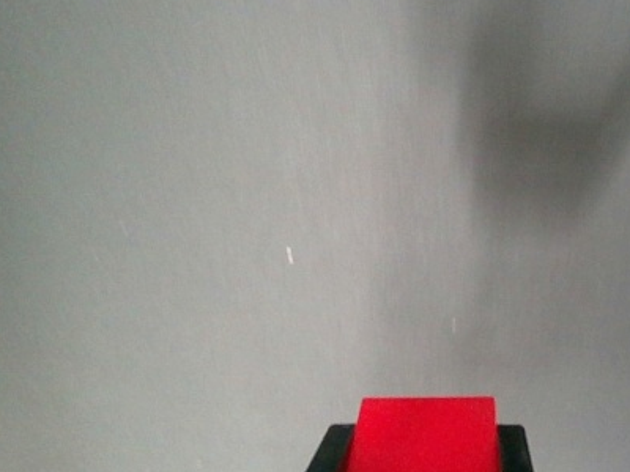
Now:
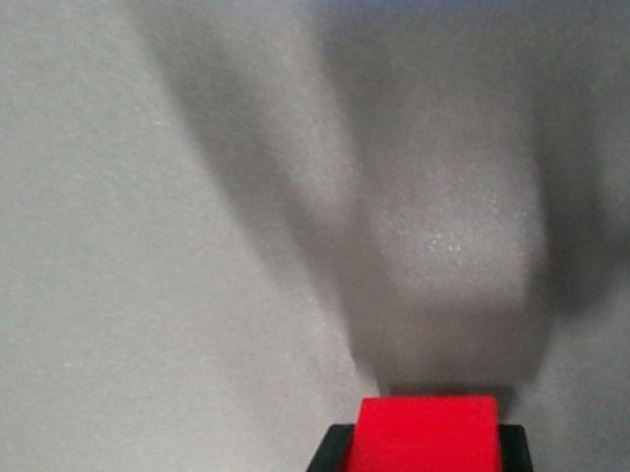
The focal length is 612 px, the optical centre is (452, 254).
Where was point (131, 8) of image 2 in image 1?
hidden
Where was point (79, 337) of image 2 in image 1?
out of view
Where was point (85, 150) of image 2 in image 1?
hidden
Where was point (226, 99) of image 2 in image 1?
out of view
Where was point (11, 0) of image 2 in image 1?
hidden
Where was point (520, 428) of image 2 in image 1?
on the gripper
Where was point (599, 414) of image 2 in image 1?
out of view
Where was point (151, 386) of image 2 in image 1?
out of view
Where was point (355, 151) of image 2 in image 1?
out of view
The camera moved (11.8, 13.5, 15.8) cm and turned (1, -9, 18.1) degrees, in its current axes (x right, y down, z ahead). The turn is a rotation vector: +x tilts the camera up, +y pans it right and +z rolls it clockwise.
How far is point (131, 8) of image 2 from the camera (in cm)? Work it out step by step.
Match in image 1: hidden, so can't triangulate
Estimated depth ≈ 11.9 cm
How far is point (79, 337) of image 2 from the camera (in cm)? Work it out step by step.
Match in image 1: out of view, so can't triangulate
Estimated depth ≈ 16.5 cm
